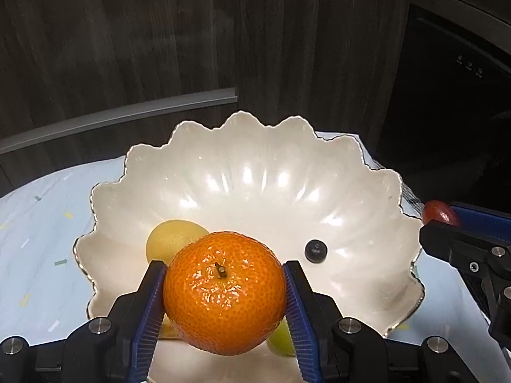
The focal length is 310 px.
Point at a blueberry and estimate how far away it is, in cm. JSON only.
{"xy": [316, 250], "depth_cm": 26.5}
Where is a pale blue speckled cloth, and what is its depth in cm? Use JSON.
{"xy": [18, 289], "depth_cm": 25.5}
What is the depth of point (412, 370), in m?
0.059
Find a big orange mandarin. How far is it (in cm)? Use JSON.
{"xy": [226, 291], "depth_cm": 9.3}
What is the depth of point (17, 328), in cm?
22.3
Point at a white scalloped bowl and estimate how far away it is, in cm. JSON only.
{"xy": [356, 200], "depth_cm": 28.3}
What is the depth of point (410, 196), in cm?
32.8
